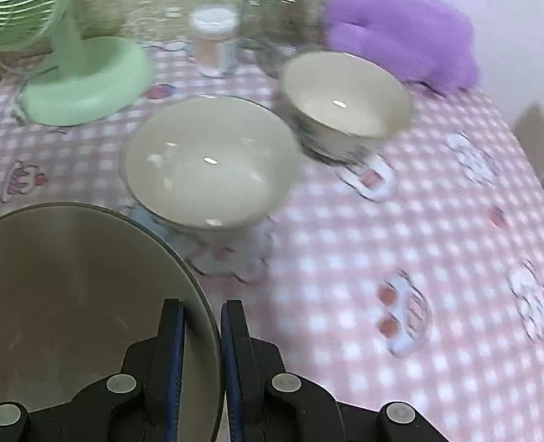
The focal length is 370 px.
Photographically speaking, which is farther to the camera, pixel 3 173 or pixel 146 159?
pixel 3 173

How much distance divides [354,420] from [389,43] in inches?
17.18

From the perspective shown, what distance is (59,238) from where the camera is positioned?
126 mm

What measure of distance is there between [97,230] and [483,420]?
0.990 feet

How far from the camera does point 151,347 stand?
9.0 centimetres

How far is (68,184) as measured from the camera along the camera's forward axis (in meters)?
0.308

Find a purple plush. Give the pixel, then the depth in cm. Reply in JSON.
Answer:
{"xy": [408, 34], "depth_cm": 39.3}

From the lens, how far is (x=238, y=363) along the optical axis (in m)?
0.083

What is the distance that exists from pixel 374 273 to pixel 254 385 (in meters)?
0.232

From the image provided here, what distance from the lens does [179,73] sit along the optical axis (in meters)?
0.412

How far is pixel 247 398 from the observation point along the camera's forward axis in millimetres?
72

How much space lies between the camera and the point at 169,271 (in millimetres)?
116

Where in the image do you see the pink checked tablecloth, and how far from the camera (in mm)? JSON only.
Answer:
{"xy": [413, 226], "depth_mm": 321}

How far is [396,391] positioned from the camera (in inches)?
9.45

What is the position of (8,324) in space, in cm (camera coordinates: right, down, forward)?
(-10.9, 4.5, 12.3)

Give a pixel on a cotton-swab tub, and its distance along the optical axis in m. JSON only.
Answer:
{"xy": [215, 37], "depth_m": 0.366}

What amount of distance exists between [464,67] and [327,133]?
28.6 cm

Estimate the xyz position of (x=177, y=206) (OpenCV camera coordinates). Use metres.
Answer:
(-0.072, -0.011, 0.276)

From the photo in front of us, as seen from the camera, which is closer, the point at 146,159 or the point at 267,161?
the point at 146,159

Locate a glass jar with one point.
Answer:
(290, 4)

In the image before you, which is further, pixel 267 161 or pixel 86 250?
pixel 267 161
